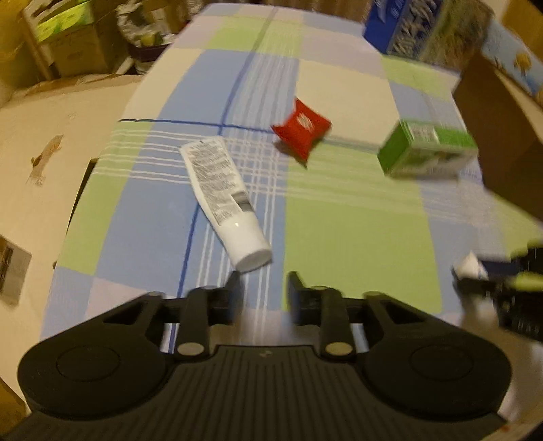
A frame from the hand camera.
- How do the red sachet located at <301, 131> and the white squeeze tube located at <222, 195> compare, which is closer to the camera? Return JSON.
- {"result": "white squeeze tube"}
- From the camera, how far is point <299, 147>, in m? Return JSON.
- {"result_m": 0.229}
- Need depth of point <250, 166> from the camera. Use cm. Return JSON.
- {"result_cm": 23.1}
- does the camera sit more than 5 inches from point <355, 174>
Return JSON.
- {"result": true}
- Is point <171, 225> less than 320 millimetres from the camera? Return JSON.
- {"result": true}
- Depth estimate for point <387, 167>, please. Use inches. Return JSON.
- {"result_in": 9.4}
